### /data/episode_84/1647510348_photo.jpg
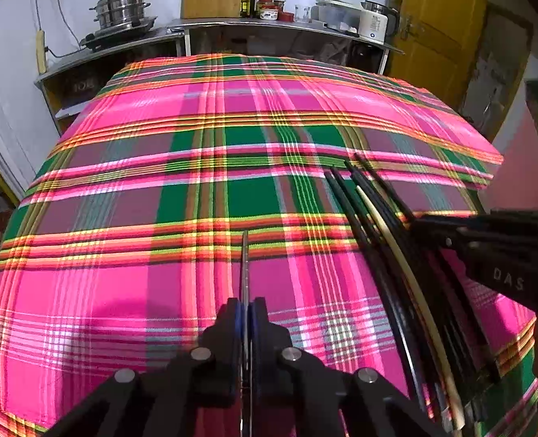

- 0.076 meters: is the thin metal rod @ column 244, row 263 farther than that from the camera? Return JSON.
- {"value": true}
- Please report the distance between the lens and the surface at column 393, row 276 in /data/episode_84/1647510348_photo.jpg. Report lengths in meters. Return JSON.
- {"value_m": 0.142}
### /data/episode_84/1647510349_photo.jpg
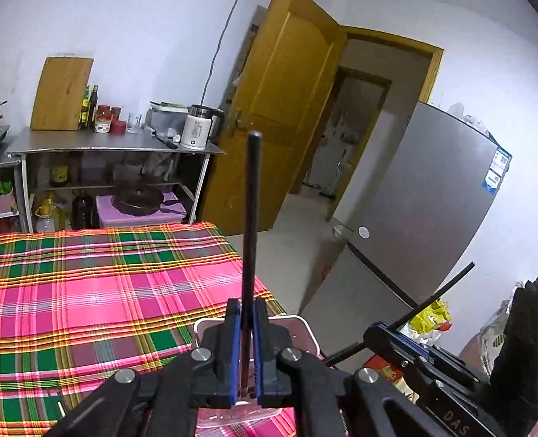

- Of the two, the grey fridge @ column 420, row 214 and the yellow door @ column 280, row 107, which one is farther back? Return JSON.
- {"value": "yellow door"}
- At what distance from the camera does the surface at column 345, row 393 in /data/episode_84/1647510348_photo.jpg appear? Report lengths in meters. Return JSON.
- {"value_m": 0.060}
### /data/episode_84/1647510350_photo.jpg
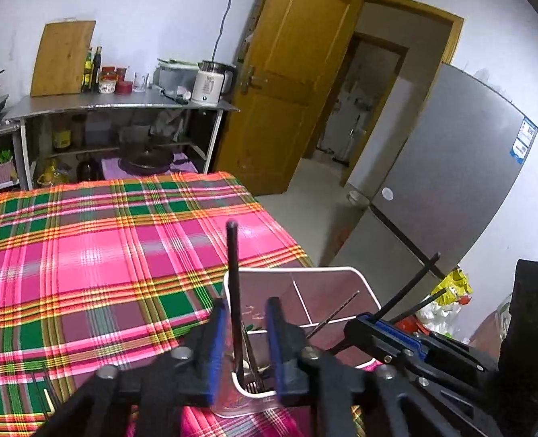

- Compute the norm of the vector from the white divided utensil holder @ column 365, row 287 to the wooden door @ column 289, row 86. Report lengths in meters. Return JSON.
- {"value_m": 1.555}
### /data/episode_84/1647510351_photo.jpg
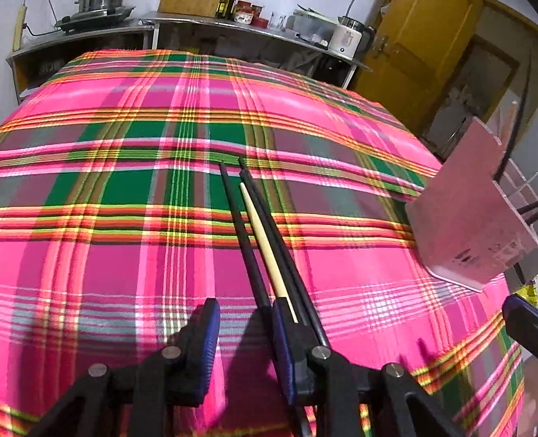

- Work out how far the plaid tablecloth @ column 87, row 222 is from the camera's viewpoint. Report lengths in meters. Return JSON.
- {"value_m": 0.125}
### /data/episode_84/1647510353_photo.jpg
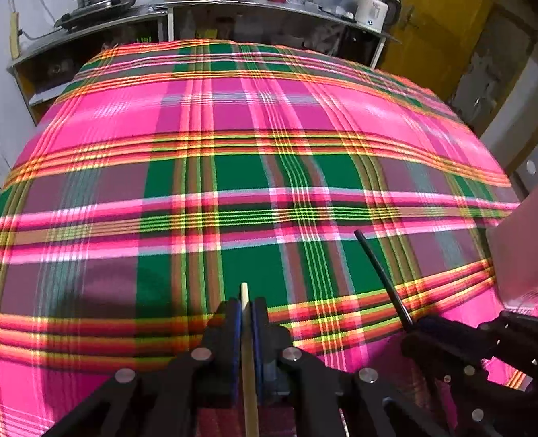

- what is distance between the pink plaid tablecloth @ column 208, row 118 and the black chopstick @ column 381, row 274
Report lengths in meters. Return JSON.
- {"value_m": 0.183}
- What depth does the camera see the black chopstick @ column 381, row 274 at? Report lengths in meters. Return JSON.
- {"value_m": 0.148}
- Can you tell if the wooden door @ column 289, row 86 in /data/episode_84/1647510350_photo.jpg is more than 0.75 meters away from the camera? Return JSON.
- {"value": true}
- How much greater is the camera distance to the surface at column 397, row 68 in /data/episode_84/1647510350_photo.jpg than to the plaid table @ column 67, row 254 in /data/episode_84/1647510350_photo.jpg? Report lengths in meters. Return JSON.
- {"value_m": 1.873}
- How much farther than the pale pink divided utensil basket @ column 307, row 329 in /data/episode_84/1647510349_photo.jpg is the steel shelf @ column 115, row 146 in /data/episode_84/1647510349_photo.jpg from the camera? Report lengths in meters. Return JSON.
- {"value_m": 0.655}
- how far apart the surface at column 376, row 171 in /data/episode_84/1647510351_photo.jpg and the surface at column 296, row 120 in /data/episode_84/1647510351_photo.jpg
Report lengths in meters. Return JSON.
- {"value_m": 0.113}
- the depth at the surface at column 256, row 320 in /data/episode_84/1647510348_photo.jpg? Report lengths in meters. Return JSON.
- {"value_m": 0.095}
